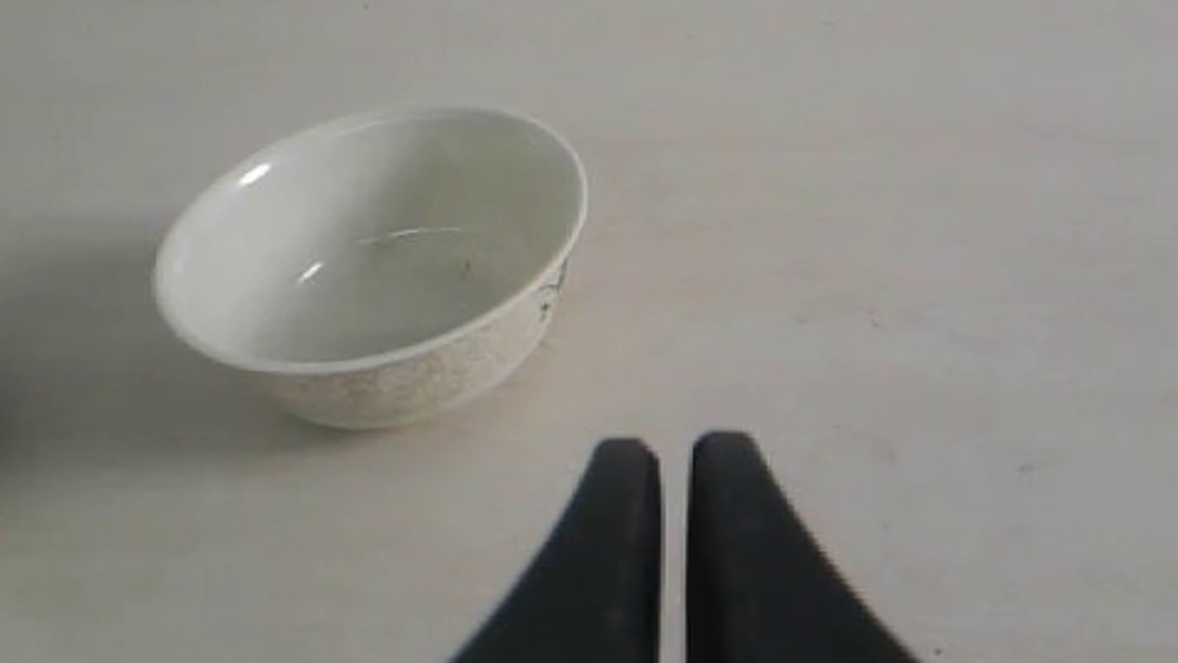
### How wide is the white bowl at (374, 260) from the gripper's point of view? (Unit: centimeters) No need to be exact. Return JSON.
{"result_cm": 12}

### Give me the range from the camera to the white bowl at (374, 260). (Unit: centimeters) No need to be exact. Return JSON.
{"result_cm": 41}

